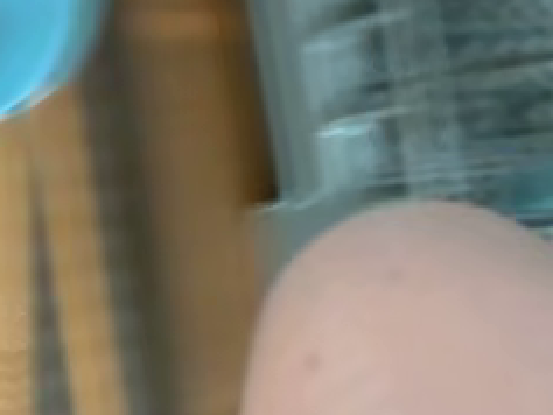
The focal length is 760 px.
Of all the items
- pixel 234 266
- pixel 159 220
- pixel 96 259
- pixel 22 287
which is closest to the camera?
pixel 22 287

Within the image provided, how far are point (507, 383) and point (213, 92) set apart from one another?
12.84 inches

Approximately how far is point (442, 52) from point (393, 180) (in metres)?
0.242

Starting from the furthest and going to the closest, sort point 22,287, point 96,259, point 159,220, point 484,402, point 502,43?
point 502,43
point 159,220
point 96,259
point 22,287
point 484,402

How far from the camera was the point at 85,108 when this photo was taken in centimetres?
31.9

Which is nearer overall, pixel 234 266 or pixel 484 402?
pixel 484 402

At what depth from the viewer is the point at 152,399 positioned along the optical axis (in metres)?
0.339

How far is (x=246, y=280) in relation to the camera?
0.392m

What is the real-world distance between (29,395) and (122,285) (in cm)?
6.5

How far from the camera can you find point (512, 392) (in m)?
0.068

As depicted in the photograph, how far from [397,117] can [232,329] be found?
13.3 centimetres

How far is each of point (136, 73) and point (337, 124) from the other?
0.310ft

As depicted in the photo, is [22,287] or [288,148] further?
[288,148]

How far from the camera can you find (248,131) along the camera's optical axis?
0.401 m

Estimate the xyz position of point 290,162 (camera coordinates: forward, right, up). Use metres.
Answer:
(0.368, 0.006, 0.021)

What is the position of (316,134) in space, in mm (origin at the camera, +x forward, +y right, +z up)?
(360, 18, 34)

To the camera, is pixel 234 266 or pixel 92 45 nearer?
pixel 92 45

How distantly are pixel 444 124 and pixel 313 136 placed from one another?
220 millimetres

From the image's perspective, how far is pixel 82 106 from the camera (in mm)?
318

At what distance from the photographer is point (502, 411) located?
0.067 m

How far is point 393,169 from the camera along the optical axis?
34.5 centimetres

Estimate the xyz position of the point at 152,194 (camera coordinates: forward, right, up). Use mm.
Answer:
(349, -58, 6)

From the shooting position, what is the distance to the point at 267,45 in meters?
0.377
